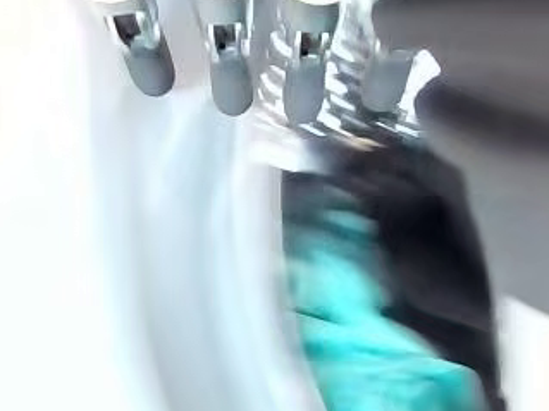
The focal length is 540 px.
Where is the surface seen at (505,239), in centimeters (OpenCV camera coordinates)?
(2.8, 0.4, 6.4)

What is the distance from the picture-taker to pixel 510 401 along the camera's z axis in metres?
0.080

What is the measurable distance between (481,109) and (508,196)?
10 mm

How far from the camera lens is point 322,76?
13.2 cm

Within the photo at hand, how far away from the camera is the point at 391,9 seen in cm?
6.0

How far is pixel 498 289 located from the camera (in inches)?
2.79

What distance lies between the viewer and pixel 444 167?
164 mm

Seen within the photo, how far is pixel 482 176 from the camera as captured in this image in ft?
0.199

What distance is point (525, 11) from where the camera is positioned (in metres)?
0.049

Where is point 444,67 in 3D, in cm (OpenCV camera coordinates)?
(1.9, -1.5, 5.9)

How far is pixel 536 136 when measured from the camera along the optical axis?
0.182 ft

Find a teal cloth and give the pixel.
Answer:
(381, 392)
